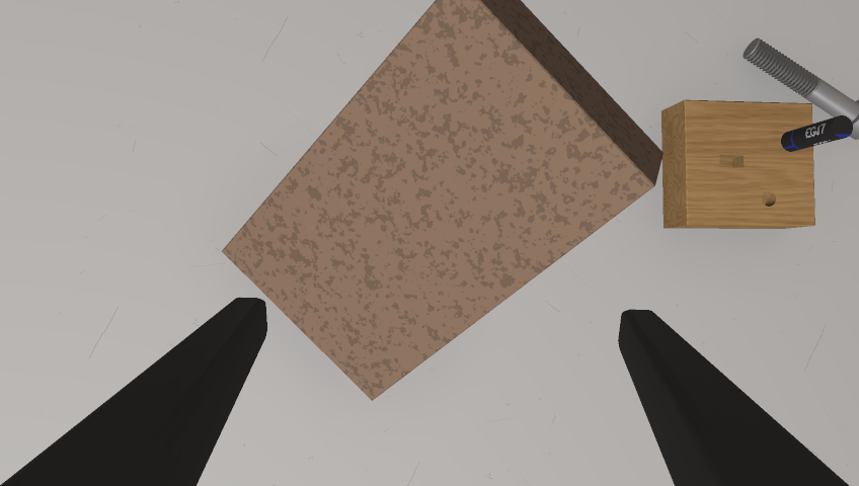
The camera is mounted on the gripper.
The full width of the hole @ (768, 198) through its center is 0.7 cm.
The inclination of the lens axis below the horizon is 82°.
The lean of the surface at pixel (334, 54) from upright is 90°.
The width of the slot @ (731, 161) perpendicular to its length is 0.6 cm.
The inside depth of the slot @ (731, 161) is 1.0 cm.
